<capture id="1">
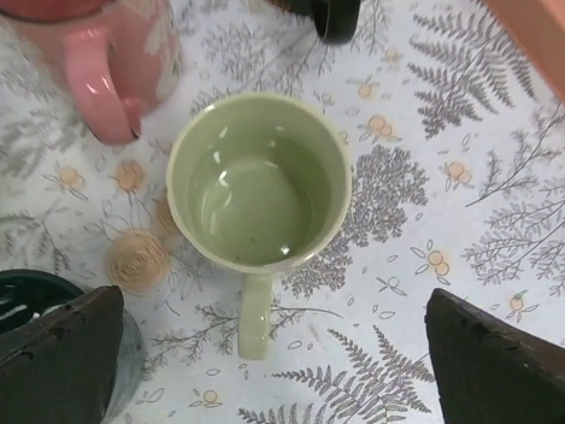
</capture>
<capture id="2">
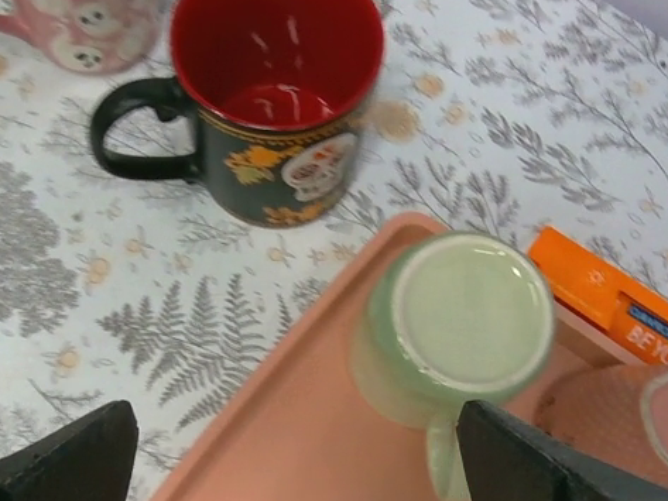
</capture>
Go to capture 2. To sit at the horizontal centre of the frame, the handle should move right.
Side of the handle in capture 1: left.
